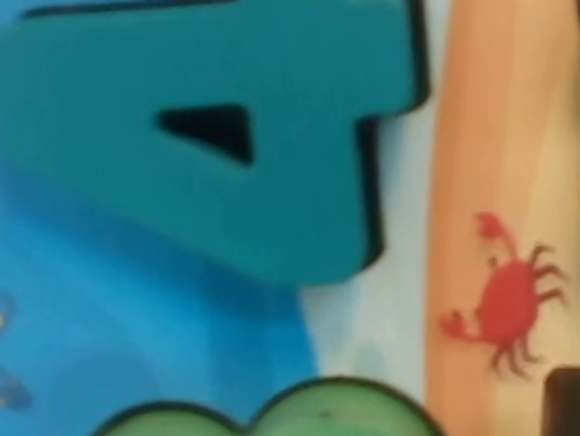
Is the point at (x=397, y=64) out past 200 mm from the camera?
nope

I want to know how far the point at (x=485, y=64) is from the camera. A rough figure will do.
~119 mm

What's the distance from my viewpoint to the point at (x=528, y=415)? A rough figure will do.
~126 mm

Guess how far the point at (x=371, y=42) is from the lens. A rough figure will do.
~114 mm

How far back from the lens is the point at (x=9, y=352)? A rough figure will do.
~131 mm

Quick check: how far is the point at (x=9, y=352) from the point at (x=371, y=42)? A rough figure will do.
~47 mm

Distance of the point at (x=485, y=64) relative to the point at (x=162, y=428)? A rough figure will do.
~45 mm

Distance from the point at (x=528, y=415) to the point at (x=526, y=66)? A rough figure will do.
~33 mm

